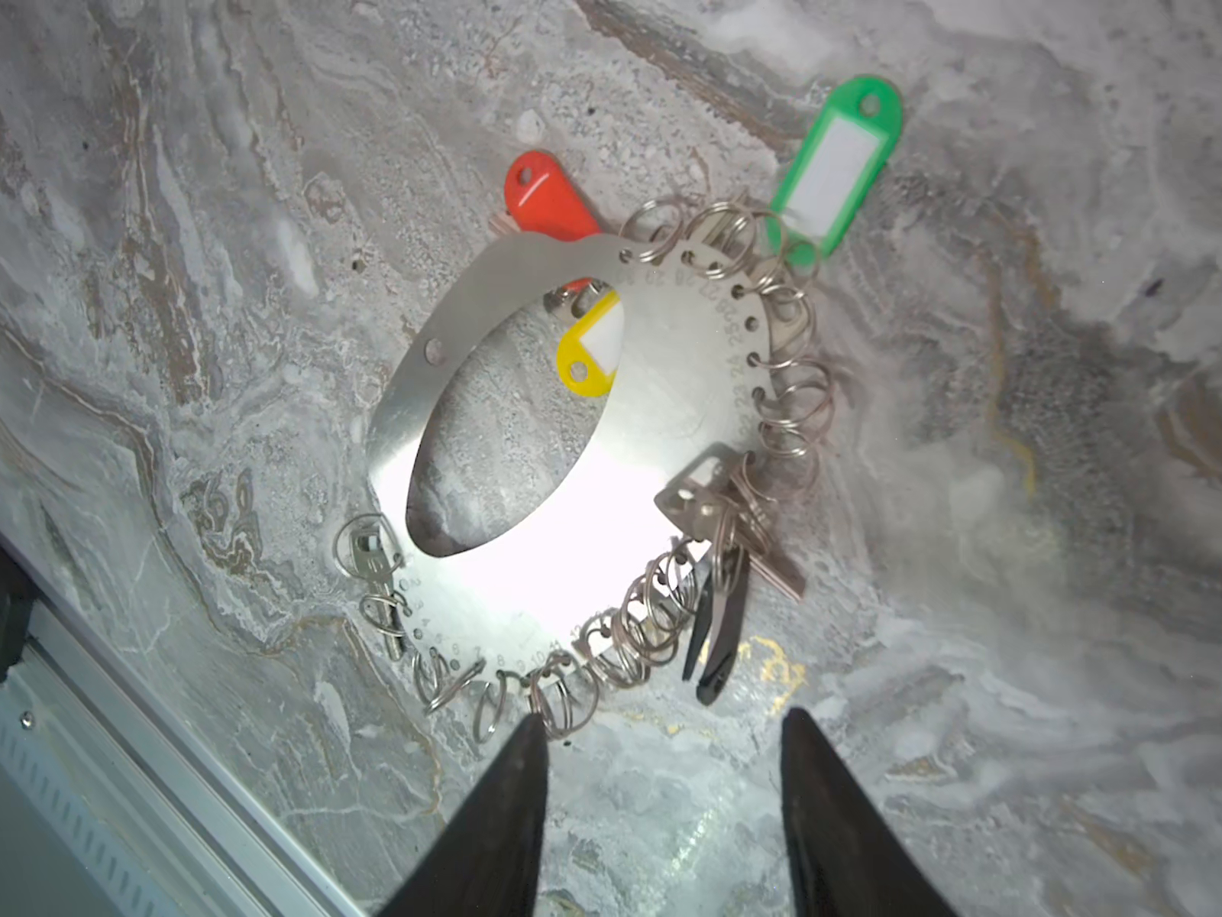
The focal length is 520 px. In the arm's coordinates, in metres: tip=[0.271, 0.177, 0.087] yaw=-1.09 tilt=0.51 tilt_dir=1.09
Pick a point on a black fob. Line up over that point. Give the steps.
Black fob: pixel (726, 632)
Spot straight below the gripper: (726, 602)
Offset right in the image: about 0.000 m
Offset up in the image: about -0.009 m
Image right, in the arm's axes = (cos(yaw), sin(yaw)) = (cos(-1.09), sin(-1.09)) = (0.462, -0.887)
Image up, in the arm's axes = (-sin(yaw), cos(yaw)) = (0.887, 0.462)
Move = offset right * image right + offset up * image up = 0.000 * (0.462, -0.887) + (-0.009) * (0.887, 0.462) = (-0.008, -0.004) m
New position = tip + move = (0.271, 0.177) + (-0.008, -0.004) = (0.263, 0.173) m
Length of the move = sqrt((-0.008)^2 + (-0.004)^2) = 0.009 m
Already lined up (within 0.02 m)? 0.009 < 0.02, so yes
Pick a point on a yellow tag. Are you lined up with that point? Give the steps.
Yellow tag: pixel (587, 357)
Spot straight below the gripper: (726, 602)
Offset right in the image: about -0.045 m
Offset up in the image: about 0.073 m
Image right, in the arm's axes = (cos(yaw), sin(yaw)) = (cos(-1.09), sin(-1.09)) = (0.462, -0.887)
Image up, in the arm's axes = (-sin(yaw), cos(yaw)) = (0.887, 0.462)
Move = offset right * image right + offset up * image up = -0.045 * (0.462, -0.887) + 0.073 * (0.887, 0.462) = (0.044, 0.074) m
New position = tip + move = (0.271, 0.177) + (0.044, 0.074) = (0.315, 0.251) m
Length of the move = sqrt(0.044^2 + 0.074^2) = 0.086 m
Lined up (within 0.02 m)? 0.086 >= 0.02, so no
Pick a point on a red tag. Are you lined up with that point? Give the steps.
Red tag: pixel (549, 200)
Spot straight below the gripper: (726, 602)
Offset right in the image: about -0.060 m
Offset up in the image: about 0.123 m
Image right, in the arm's axes = (cos(yaw), sin(yaw)) = (cos(-1.09), sin(-1.09)) = (0.462, -0.887)
Image up, in the arm's axes = (-sin(yaw), cos(yaw)) = (0.887, 0.462)
Move = offset right * image right + offset up * image up = -0.060 * (0.462, -0.887) + 0.123 * (0.887, 0.462) = (0.081, 0.110) m
New position = tip + move = (0.271, 0.177) + (0.081, 0.110) = (0.352, 0.287) m
Length of the move = sqrt(0.081^2 + 0.110^2) = 0.137 m
Lined up (within 0.02 m)? 0.137 >= 0.02, so no
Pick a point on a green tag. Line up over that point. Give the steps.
Green tag: pixel (828, 173)
Spot straight below the gripper: (726, 602)
Offset right in the image: about 0.028 m
Offset up in the image: about 0.119 m
Image right, in the arm's axes = (cos(yaw), sin(yaw)) = (cos(-1.09), sin(-1.09)) = (0.462, -0.887)
Image up, in the arm's axes = (-sin(yaw), cos(yaw)) = (0.887, 0.462)
Move = offset right * image right + offset up * image up = 0.028 * (0.462, -0.887) + 0.119 * (0.887, 0.462) = (0.118, 0.030) m
New position = tip + move = (0.271, 0.177) + (0.118, 0.030) = (0.389, 0.207) m
Length of the move = sqrt(0.118^2 + 0.030^2) = 0.122 m
Already lined up (within 0.02 m)? 0.122 >= 0.02, so no
